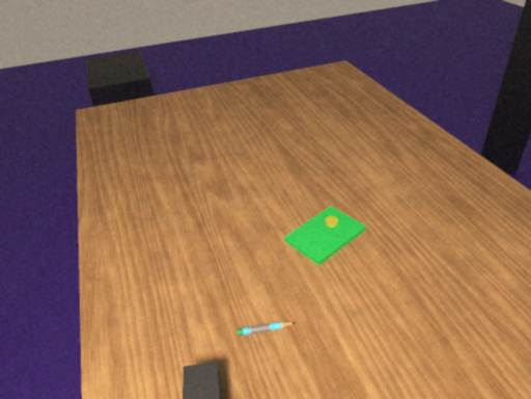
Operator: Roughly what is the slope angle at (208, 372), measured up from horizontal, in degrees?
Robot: 0
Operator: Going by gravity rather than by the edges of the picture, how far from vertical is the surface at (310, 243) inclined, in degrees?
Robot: 90
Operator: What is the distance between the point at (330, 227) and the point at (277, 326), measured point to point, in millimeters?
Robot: 271
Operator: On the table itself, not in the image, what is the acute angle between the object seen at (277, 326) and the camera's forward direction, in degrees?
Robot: 83
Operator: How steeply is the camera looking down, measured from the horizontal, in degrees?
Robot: 38
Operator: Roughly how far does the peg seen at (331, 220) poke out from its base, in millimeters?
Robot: 7
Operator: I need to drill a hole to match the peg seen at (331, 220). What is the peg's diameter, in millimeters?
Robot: 27
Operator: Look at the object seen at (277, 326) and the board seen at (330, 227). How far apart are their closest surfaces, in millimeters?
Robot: 146
